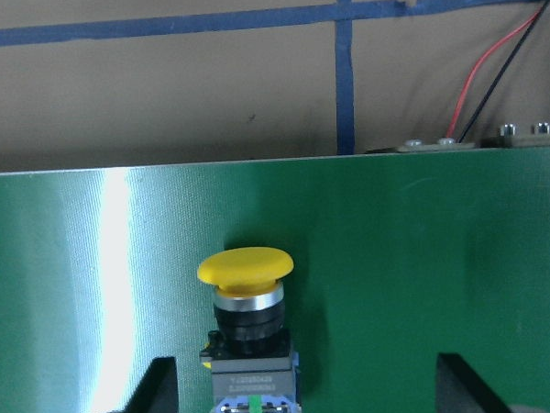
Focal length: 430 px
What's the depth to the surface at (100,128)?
25.8 cm

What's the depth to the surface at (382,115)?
24.9 cm

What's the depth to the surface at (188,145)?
25.6 cm

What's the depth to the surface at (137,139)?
25.7 cm

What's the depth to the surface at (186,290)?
19.5 cm

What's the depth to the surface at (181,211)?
19.1 cm

